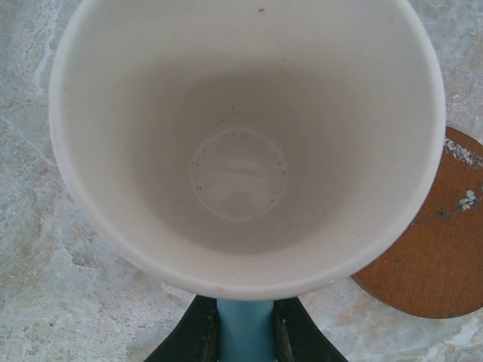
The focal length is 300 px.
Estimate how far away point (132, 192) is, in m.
0.079
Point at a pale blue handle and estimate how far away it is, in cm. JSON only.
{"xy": [245, 320], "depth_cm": 7.4}
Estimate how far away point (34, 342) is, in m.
0.157
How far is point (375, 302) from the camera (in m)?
0.166
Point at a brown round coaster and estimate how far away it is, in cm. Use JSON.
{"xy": [428, 275], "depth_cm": 15.8}
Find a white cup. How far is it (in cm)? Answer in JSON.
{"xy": [249, 145], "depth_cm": 16.2}
